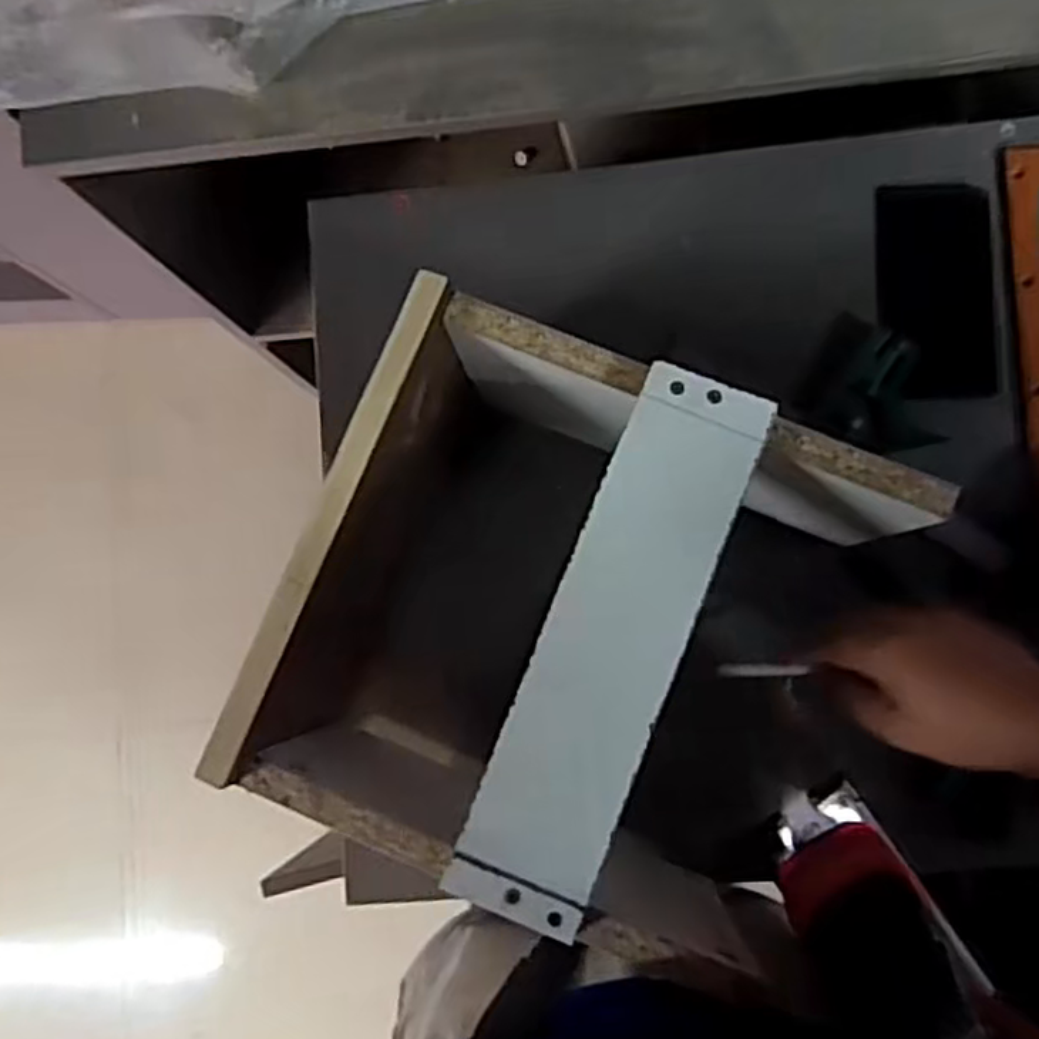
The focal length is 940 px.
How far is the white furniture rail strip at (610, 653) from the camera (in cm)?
48.8
